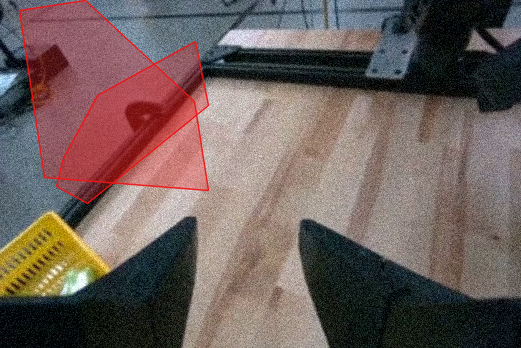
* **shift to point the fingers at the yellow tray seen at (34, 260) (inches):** left: 9.3, then down: 6.7
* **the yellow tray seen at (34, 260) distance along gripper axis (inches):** 8.8
